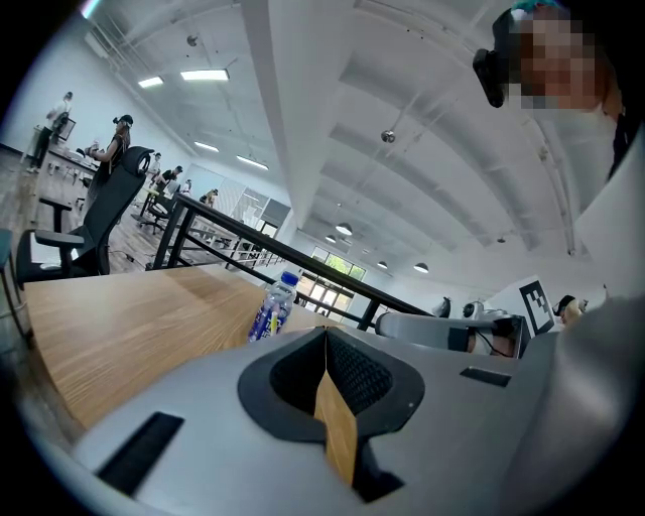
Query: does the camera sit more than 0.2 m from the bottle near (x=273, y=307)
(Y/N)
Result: Y.
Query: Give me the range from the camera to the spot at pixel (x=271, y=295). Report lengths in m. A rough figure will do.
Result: The spot at pixel (x=271, y=295) sits about 0.32 m away.
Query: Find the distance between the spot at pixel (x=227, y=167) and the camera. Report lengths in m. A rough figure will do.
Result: That's 4.56 m.
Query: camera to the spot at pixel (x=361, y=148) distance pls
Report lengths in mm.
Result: Its depth is about 3103 mm.
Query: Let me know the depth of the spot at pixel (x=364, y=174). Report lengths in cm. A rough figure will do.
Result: Roughly 383 cm.
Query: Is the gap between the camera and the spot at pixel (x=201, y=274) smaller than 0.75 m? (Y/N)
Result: Y.
